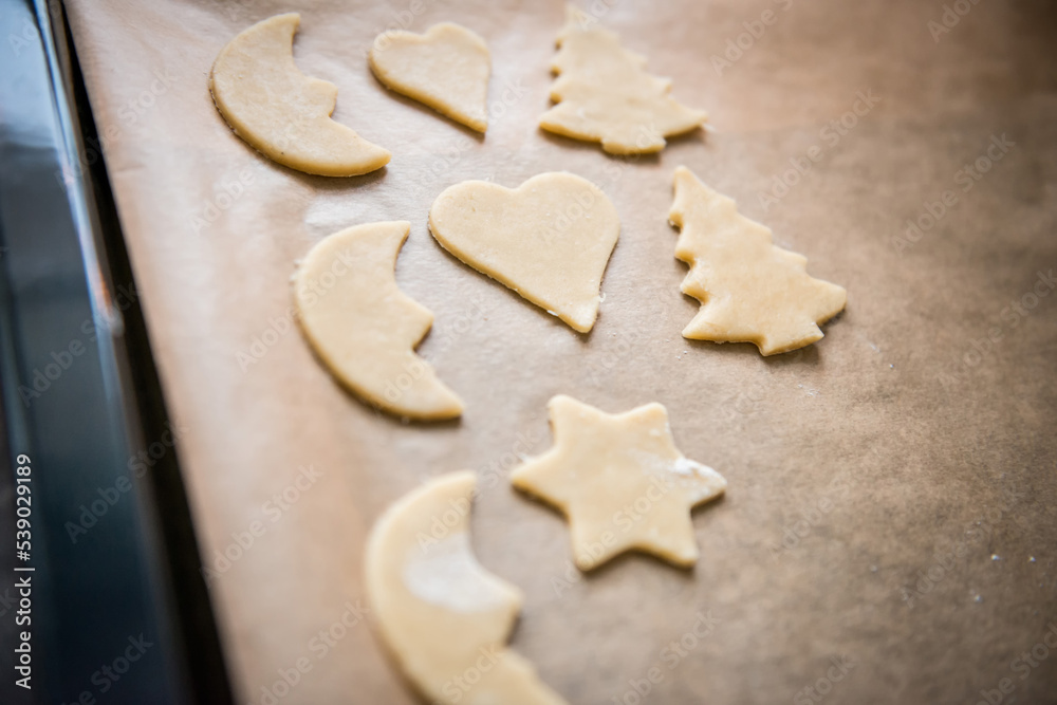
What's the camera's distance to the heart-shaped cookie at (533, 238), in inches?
About 11.7 inches
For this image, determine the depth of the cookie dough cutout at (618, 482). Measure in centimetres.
About 25.6 centimetres
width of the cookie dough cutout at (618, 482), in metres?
About 0.047 metres
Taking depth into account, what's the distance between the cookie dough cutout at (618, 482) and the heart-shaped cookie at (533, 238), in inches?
About 3.3 inches
